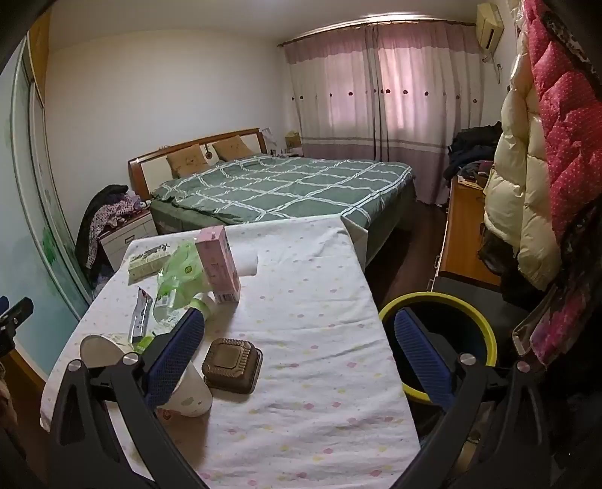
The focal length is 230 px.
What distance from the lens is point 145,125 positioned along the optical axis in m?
1.86

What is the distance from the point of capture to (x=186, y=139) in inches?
91.17

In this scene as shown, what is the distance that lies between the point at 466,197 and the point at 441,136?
152.8 cm

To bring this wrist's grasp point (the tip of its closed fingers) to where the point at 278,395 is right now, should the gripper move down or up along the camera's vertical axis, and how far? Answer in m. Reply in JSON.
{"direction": "down", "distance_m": 0.136}

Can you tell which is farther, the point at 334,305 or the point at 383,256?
the point at 383,256

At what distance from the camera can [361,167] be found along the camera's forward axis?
6.625 ft

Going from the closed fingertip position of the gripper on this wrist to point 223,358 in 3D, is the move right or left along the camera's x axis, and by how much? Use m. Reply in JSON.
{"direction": "left", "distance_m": 0.092}

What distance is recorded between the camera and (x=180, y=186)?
1.95m

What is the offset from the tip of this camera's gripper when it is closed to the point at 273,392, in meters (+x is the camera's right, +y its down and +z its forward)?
(-0.030, 0.135, 0.100)

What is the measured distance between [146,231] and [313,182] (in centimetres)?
159.2

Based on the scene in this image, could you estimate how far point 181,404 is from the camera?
16.8 centimetres

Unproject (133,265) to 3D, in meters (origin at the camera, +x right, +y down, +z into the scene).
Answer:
(-0.393, 0.046, 0.448)

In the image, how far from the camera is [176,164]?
2.15 metres

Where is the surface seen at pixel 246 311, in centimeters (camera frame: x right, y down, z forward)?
(-8.3, 10.5, 35.4)

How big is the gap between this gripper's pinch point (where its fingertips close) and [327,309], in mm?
227

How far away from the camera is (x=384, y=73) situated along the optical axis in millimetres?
2241

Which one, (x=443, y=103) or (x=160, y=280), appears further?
(x=443, y=103)

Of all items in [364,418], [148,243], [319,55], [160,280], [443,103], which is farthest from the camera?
[319,55]

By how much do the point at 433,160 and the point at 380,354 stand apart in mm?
2851

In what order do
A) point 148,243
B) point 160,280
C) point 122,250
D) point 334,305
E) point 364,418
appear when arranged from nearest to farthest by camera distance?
point 364,418 < point 334,305 < point 160,280 < point 148,243 < point 122,250

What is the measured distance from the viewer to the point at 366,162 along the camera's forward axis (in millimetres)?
2188

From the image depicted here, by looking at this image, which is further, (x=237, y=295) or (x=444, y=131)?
(x=444, y=131)

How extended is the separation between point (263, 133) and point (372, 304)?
338.2 centimetres

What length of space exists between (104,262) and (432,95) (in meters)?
3.99

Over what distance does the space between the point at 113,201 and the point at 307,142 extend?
2.88 m

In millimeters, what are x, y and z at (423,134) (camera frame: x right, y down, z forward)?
(1560, -1385, 2333)

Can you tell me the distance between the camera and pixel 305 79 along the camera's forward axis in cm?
291.6
